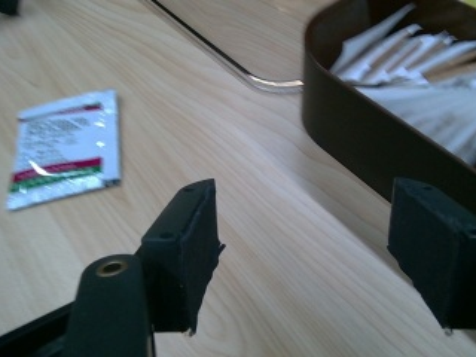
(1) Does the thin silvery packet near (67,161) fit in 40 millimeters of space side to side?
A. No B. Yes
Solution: A
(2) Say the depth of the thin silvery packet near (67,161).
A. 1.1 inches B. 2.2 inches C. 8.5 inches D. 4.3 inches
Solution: C
